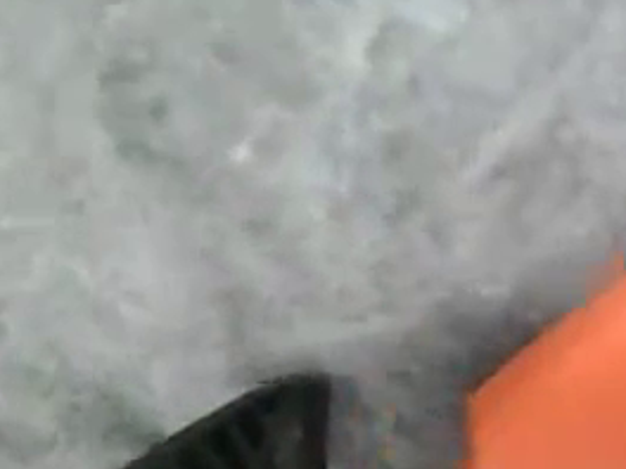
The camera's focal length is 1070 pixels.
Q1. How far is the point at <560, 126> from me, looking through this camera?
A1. 10.4 cm

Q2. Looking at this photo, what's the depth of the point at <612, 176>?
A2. 10.6 cm

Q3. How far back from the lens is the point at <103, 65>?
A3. 10.1 cm

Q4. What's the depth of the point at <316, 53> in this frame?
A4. 10.0 cm

